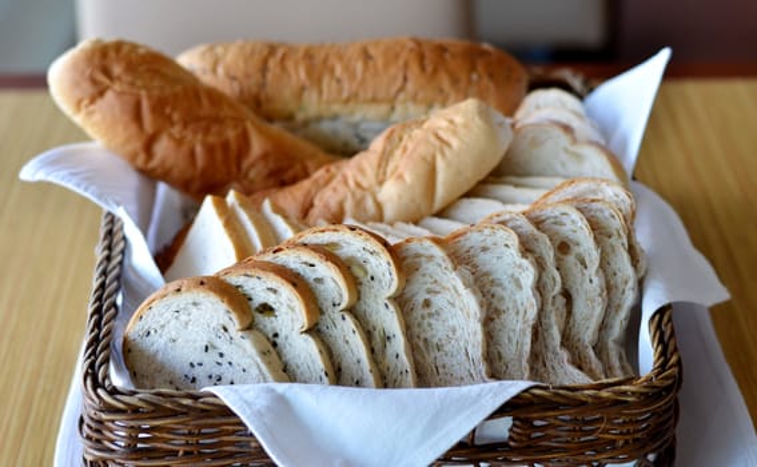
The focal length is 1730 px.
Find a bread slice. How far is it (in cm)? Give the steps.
Pixel: (614, 283)
Endpoints: (604, 202), (622, 376)
Span in the image = sqrt((622 - 604)^2 + (376 - 202)^2) = 175 px
Actual span ≈ 10.5 cm
Depth = focal length * actual span / span in the image = 1730 * 10.5 / 175 = 103.8 cm
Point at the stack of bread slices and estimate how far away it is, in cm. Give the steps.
Pixel: (411, 282)
Endpoints: (127, 334), (636, 242)
Span in the image = sqrt((636 - 127)^2 + (334 - 242)^2) = 517 px
Actual span ≈ 29.8 cm
Depth = focal length * actual span / span in the image = 1730 * 29.8 / 517 = 99.7 cm
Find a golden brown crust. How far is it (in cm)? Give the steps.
Pixel: (359, 78)
Endpoints: (178, 59), (525, 80)
Span in the image = sqrt((525 - 178)^2 + (80 - 59)^2) = 348 px
Actual span ≈ 26.0 cm
Depth = focal length * actual span / span in the image = 1730 * 26.0 / 348 = 129.3 cm
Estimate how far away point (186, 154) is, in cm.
120.8
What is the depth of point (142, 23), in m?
1.527
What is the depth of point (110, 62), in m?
1.217
